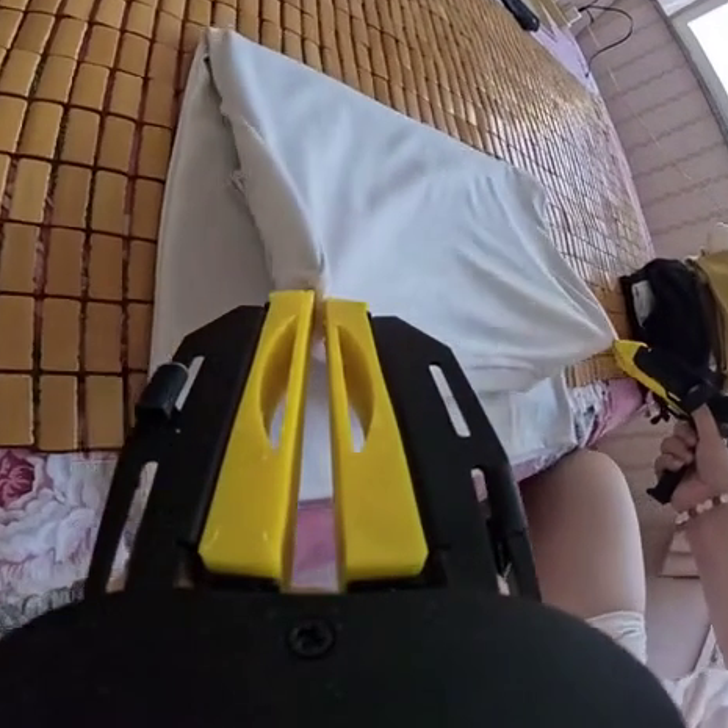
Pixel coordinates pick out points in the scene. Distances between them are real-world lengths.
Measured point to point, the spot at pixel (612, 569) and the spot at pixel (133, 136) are 700 mm apart.
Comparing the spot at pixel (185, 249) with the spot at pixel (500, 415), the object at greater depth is the spot at pixel (500, 415).
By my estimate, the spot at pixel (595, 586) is 493 mm from the camera.
